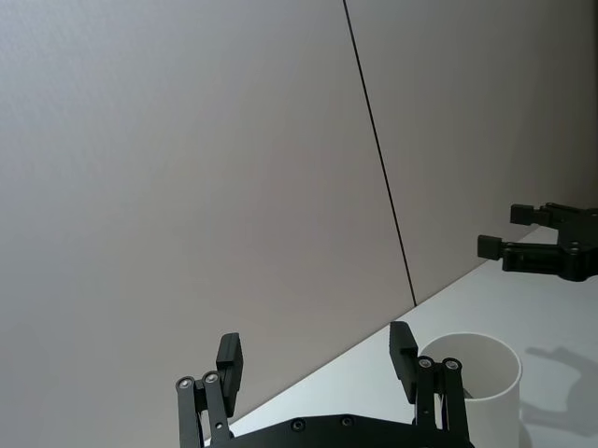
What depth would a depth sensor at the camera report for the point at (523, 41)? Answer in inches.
Roughly 25.3 inches.
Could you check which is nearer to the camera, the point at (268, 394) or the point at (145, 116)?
The point at (145, 116) sits closer.
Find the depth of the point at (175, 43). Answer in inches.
The point at (175, 43) sits about 15.7 inches away.
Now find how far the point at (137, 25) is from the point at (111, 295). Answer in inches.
Approximately 11.3 inches.
